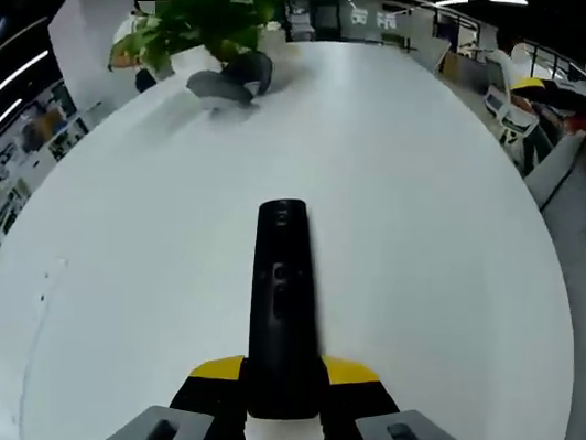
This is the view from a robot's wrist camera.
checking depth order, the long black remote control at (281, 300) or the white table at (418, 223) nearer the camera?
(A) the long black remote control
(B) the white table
A
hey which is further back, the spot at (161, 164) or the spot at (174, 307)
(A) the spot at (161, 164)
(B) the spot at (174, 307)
A
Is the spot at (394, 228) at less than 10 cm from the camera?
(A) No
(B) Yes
A
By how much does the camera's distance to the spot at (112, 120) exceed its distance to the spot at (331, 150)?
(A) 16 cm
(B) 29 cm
B
